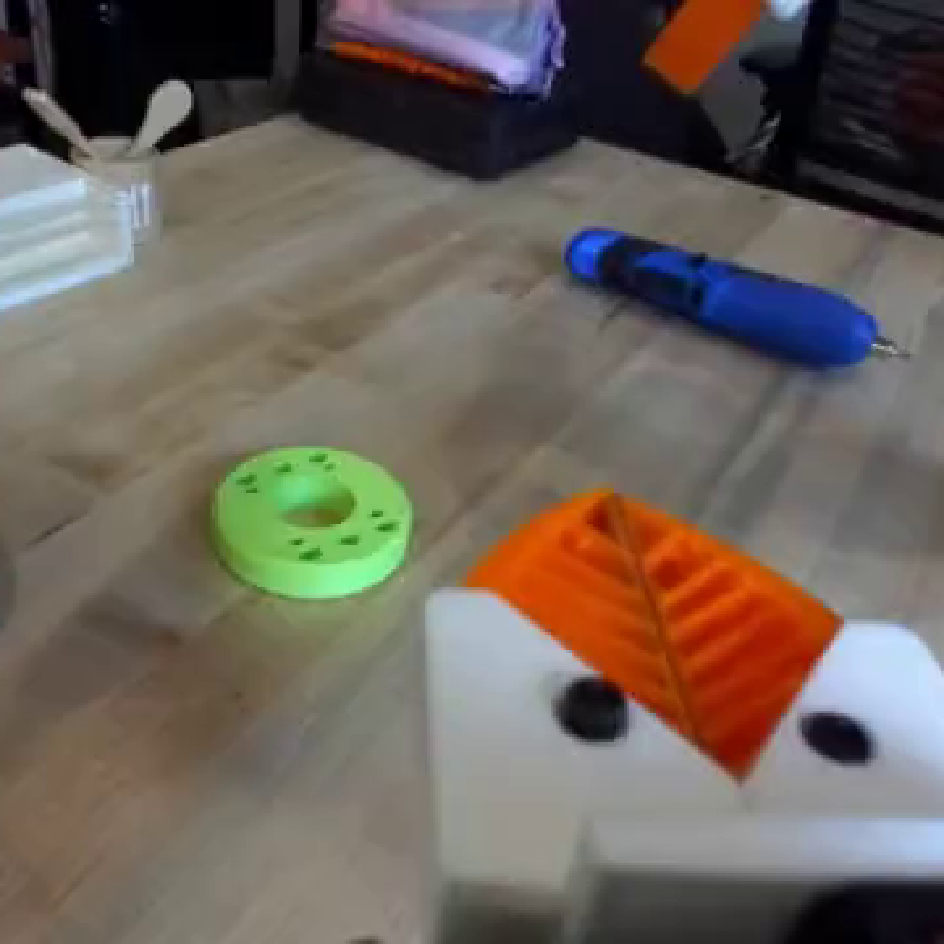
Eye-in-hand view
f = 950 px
the green disc at (310, 502) width (real) ... 85 millimeters
